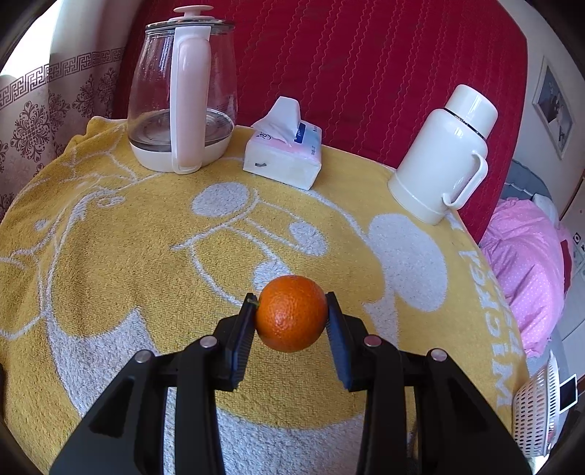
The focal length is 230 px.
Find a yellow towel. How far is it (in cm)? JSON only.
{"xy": [120, 258], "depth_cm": 14.4}
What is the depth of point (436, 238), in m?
0.30
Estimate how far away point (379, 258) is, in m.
0.23
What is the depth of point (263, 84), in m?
0.53
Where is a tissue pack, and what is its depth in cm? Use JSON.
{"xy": [283, 151], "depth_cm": 24.5}
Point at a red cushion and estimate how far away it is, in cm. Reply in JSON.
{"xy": [366, 68], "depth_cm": 51.6}
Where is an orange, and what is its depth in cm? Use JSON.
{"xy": [291, 314], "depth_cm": 9.5}
